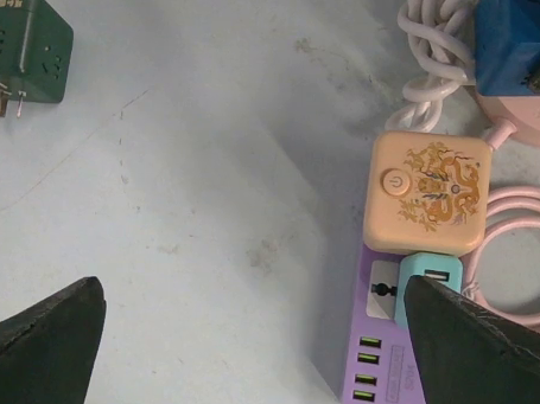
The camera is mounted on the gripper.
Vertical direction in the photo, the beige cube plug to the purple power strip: down.
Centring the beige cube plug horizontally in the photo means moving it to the left.
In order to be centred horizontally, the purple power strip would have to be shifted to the left.
